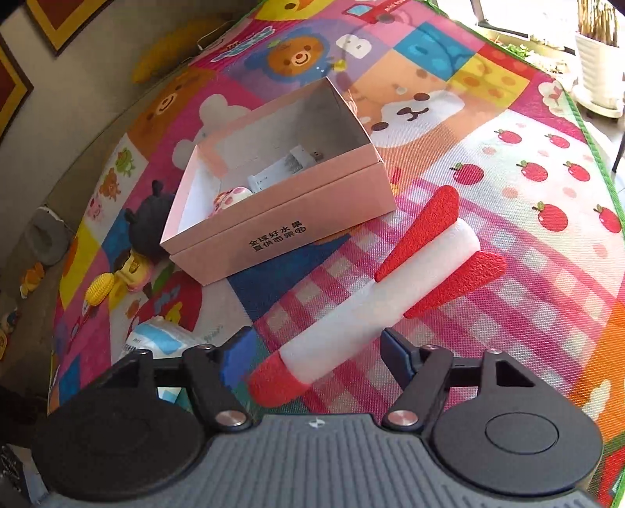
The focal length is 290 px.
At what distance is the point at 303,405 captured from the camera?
0.171 meters

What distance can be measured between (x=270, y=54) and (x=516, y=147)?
1.214 feet

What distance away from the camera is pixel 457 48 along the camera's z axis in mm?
322

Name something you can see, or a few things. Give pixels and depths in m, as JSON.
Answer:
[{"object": "pink box", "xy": [281, 227], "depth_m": 0.226}, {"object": "foam rocket", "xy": [375, 301], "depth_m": 0.137}]

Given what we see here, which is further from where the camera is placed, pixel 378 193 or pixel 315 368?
pixel 378 193

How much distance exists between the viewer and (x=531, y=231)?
167mm

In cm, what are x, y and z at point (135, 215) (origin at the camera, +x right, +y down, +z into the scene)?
(-21.9, -5.8, 30.0)

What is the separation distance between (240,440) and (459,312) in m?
0.154

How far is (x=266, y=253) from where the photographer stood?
0.817 ft

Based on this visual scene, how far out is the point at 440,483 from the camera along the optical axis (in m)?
0.036

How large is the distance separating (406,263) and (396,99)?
1.026 ft

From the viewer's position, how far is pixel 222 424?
0.053 metres

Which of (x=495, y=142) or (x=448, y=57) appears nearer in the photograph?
(x=495, y=142)

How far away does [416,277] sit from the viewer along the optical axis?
5.31 inches

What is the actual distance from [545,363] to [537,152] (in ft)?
0.680

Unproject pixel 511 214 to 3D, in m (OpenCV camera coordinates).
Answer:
(0.147, -0.037, 0.182)

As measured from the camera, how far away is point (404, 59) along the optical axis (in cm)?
34.1
